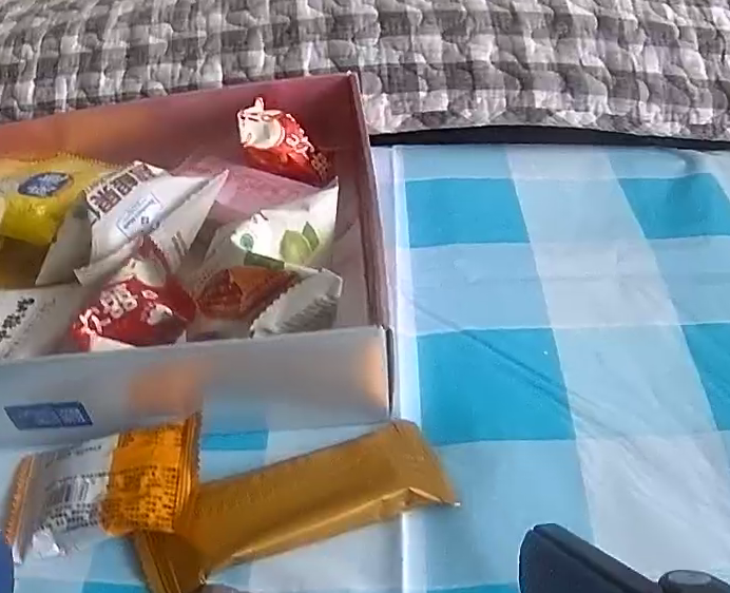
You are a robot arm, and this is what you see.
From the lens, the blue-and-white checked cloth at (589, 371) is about 0.292 m away.
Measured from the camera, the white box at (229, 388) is 0.265 m away.
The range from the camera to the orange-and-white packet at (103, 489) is 0.244 m.
